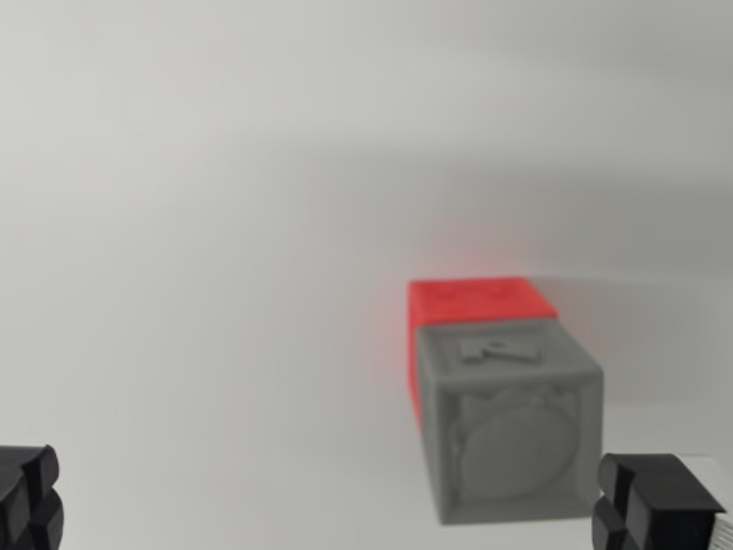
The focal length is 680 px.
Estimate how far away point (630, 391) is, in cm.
32.8
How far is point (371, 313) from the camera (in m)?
0.318
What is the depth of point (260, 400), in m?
0.331
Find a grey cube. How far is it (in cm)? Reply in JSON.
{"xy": [511, 388], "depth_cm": 21.9}
